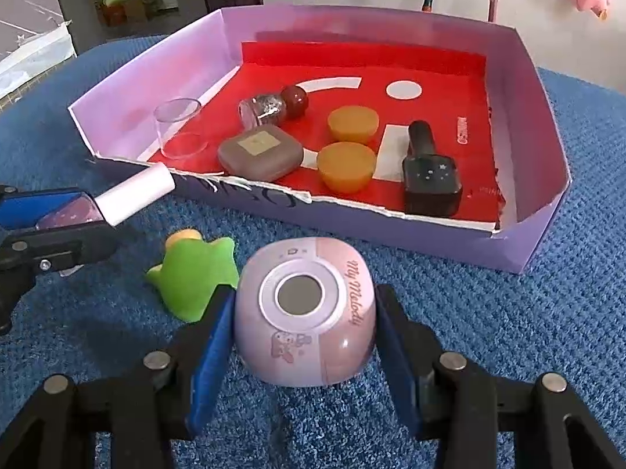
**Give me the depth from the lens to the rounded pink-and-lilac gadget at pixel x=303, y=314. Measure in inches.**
4.0in

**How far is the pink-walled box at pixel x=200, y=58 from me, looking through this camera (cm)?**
34.8cm

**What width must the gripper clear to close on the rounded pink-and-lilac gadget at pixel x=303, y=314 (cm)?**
4.4cm

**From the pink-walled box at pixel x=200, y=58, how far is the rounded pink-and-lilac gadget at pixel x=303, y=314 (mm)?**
328mm

